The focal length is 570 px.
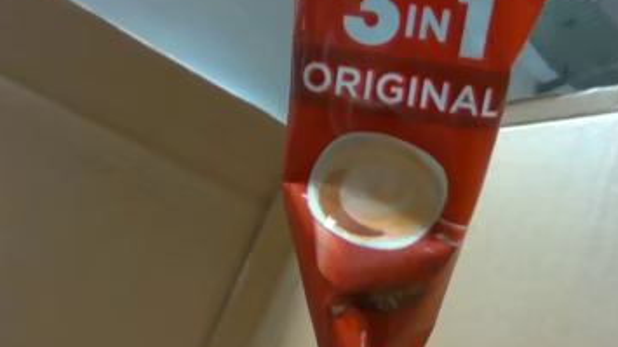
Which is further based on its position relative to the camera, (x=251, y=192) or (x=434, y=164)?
(x=251, y=192)

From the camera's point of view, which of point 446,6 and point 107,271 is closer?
point 446,6

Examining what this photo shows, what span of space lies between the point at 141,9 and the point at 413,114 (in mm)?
2460

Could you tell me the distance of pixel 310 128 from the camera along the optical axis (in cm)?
8.0

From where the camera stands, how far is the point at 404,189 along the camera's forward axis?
0.264 ft

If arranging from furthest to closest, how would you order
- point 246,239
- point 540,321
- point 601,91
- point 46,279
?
point 246,239
point 46,279
point 601,91
point 540,321

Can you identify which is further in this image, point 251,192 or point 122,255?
point 251,192

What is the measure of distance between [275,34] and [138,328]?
1908 mm

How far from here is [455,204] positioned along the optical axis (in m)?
0.081

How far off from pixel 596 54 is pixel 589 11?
175mm

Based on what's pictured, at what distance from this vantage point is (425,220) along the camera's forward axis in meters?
0.081

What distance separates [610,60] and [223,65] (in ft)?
5.204

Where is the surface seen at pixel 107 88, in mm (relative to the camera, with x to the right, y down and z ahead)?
(-283, -119, 831)

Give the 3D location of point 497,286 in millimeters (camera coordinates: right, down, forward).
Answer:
(191, 115, 553)

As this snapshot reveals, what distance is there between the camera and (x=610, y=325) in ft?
1.423

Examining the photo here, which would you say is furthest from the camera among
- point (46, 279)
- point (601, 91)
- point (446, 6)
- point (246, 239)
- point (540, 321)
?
point (246, 239)

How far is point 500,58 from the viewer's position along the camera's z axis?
7.7 centimetres

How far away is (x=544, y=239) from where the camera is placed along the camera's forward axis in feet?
1.741

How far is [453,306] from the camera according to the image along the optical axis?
0.592 m

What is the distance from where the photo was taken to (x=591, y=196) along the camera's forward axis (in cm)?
50.6

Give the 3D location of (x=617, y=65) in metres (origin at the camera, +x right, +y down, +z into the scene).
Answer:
(1.230, -0.430, 2.170)

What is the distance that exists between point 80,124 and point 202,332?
34.9cm

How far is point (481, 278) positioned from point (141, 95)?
0.548m
